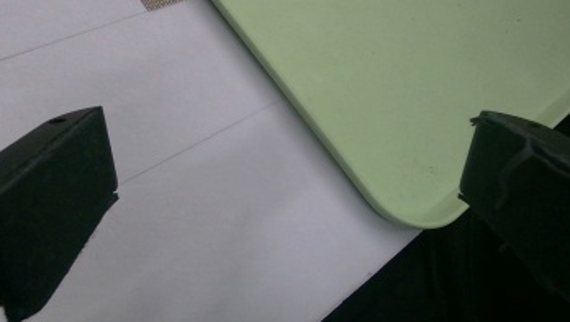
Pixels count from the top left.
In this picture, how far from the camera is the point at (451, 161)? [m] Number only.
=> 0.223
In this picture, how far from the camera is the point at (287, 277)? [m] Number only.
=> 0.172
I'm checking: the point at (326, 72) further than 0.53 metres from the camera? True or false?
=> False
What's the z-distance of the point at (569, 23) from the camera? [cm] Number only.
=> 31.4
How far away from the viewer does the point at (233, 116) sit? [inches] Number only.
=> 7.8
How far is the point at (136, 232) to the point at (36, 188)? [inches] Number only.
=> 4.2
